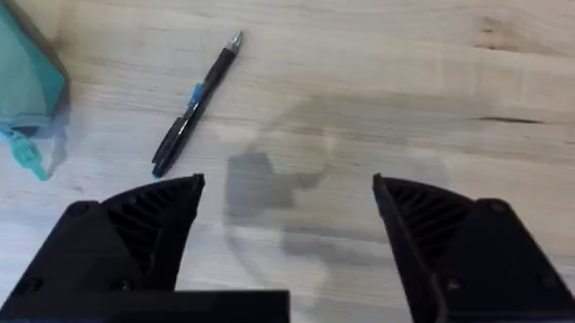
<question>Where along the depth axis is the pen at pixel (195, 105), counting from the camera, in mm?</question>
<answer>Around 327 millimetres.</answer>
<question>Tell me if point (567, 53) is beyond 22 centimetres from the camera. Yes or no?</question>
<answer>yes</answer>
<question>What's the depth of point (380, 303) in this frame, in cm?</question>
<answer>34.6 centimetres or so.</answer>
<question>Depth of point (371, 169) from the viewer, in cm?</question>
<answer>It's about 33.5 centimetres away.</answer>
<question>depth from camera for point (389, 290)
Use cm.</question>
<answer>Roughly 34.5 centimetres from the viewpoint.</answer>
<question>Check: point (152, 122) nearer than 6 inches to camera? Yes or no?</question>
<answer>no</answer>
